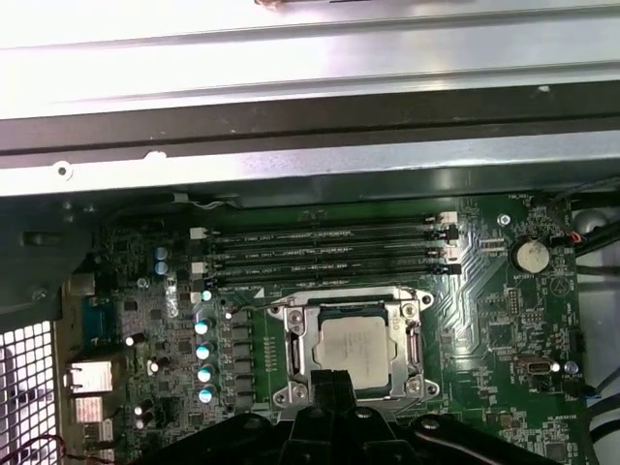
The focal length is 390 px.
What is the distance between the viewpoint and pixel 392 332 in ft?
0.758

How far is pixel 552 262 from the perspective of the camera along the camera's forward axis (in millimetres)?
239

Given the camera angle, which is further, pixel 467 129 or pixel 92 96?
pixel 92 96

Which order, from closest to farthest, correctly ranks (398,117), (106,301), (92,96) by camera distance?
(398,117) < (106,301) < (92,96)

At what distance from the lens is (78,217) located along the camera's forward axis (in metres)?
0.185

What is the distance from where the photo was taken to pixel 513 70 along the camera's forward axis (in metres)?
0.268

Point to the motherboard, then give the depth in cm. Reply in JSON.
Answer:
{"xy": [504, 330], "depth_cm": 23.8}

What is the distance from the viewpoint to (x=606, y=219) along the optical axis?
0.253 m

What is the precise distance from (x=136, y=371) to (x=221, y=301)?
69 millimetres

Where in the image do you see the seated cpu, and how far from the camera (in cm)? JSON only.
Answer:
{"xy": [356, 347], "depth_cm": 23.0}

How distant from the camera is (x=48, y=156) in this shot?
9.2 cm

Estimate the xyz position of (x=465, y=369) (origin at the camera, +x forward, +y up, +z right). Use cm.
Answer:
(23.7, -8.3, 9.8)

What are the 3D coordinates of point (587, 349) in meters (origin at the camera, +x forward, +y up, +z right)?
(0.250, -0.074, 0.184)

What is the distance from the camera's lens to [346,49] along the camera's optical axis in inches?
10.53

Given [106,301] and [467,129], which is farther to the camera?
[106,301]

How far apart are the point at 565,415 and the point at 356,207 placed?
0.183 m

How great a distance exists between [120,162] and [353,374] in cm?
18.5

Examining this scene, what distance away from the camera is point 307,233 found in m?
0.239

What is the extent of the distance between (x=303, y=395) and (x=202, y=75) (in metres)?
0.223
